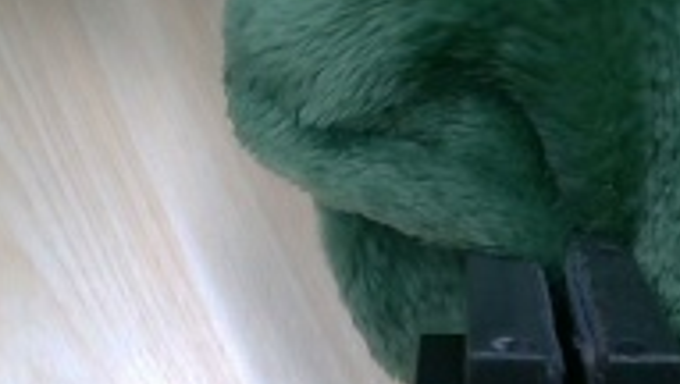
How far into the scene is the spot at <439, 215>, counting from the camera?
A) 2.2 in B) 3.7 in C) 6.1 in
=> B
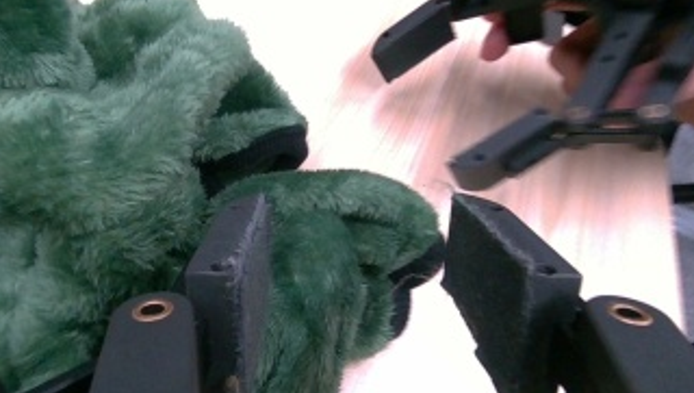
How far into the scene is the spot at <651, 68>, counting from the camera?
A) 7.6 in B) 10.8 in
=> A
